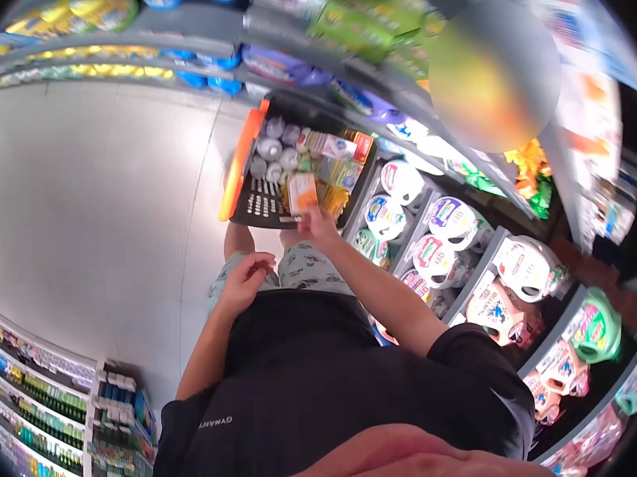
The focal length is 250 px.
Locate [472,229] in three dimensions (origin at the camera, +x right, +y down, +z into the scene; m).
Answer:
(0.590, -0.032, 0.802)

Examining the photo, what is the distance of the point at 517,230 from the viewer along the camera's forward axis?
1092mm

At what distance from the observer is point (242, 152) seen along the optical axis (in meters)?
0.386

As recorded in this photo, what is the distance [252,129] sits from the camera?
380 mm

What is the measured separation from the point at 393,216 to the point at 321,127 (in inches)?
22.32

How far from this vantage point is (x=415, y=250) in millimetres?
1054

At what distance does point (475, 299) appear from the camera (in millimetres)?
729

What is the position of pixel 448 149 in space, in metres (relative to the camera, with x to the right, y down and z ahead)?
(0.505, -0.341, 0.809)

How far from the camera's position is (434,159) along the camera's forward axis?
2.932 ft

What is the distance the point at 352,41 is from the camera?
0.755ft

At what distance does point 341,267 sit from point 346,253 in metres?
0.032

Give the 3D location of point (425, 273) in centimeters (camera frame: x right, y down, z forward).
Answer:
(48.6, 15.7, 103.3)

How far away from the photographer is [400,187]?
3.901 feet

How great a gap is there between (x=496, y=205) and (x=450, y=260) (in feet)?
1.836

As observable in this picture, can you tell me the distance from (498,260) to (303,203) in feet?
2.246

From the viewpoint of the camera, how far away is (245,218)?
2.335 feet

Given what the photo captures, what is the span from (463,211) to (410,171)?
36.5cm

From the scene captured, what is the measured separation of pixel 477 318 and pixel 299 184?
76.7cm
